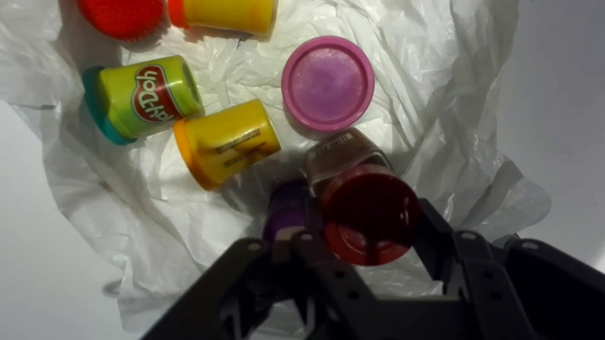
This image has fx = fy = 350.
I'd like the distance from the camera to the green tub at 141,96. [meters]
0.205
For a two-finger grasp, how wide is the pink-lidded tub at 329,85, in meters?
0.051
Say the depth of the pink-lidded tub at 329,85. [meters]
0.194
